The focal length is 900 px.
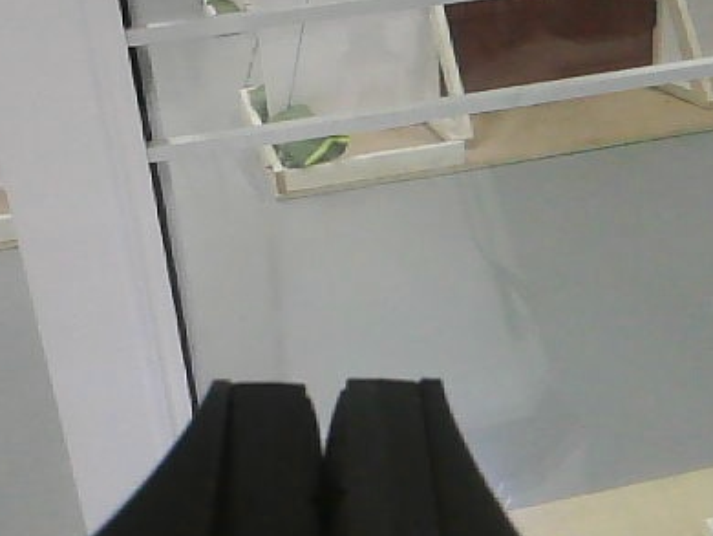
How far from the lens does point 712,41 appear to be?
49.8 centimetres

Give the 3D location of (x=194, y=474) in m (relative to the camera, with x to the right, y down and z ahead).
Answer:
(-0.017, 0.021, 0.094)

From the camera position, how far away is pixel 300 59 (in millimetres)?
489

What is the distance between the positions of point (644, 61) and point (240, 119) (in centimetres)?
22.6

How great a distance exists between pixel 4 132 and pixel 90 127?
0.134 ft

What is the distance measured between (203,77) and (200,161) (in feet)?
0.16

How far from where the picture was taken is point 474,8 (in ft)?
1.65

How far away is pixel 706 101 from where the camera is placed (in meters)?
0.51

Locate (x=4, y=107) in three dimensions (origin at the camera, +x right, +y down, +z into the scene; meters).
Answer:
(-0.171, -0.078, 0.434)

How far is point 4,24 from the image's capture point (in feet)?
1.37

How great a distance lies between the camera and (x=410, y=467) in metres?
0.09

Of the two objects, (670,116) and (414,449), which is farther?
(670,116)

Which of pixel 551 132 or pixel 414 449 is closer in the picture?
pixel 414 449

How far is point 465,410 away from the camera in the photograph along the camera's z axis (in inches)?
24.01

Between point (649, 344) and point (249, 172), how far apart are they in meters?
0.29

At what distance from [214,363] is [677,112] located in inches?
12.13

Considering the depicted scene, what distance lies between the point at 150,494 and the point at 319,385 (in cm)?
50.5

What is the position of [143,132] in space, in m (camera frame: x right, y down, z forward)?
(-0.110, -0.070, 0.462)

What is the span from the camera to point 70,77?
1.430 ft

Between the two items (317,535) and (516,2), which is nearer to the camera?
(317,535)

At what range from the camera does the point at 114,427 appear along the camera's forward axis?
1.732 ft
